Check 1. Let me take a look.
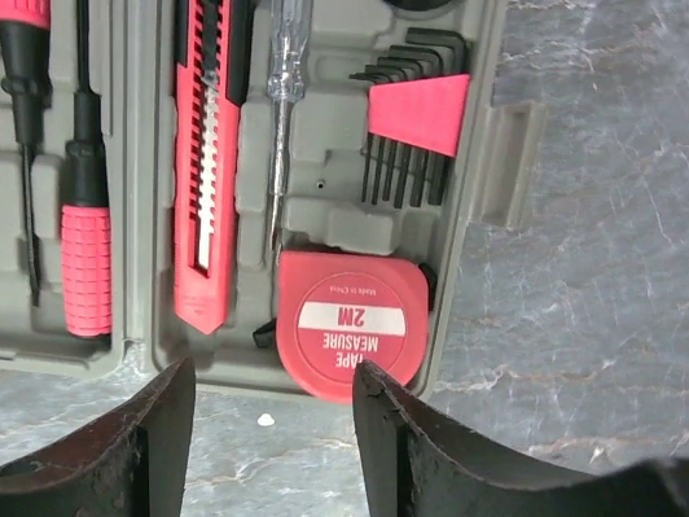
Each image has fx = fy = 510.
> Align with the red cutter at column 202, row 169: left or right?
Left
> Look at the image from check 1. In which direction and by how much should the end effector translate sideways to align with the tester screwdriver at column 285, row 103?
0.5 centimetres to the right
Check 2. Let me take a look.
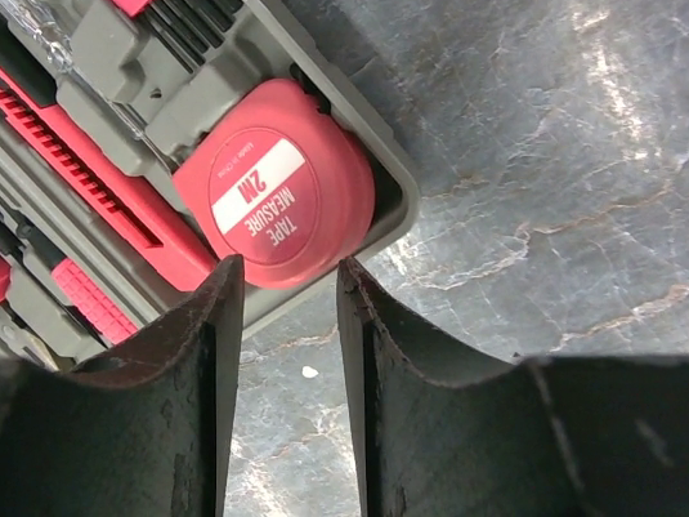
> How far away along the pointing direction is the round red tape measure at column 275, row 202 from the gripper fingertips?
1.7 centimetres
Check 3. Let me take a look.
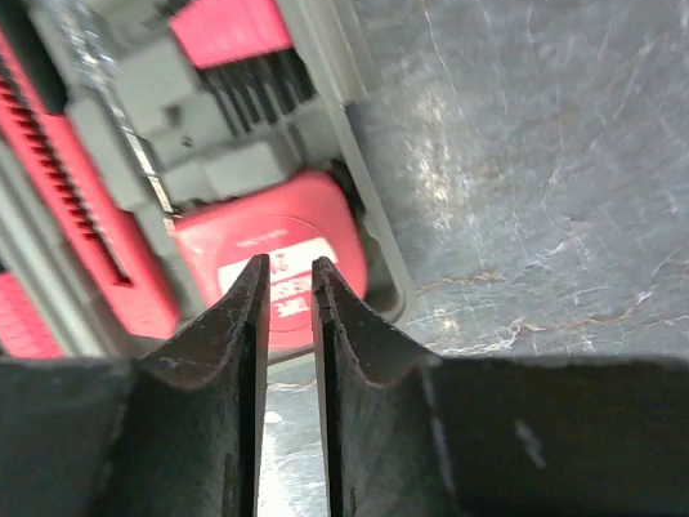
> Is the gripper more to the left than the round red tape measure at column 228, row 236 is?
No
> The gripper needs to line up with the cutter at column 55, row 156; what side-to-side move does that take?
8.3 centimetres to the left
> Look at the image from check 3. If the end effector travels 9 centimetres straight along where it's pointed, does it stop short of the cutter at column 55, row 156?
No
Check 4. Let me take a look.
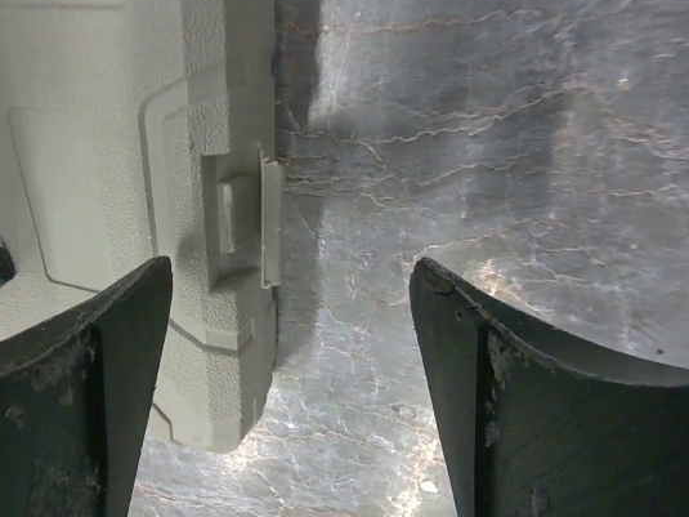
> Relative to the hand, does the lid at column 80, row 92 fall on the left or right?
Left
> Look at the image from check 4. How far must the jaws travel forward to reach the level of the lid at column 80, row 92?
4.3 centimetres
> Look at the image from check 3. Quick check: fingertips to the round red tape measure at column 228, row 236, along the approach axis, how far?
2.1 centimetres
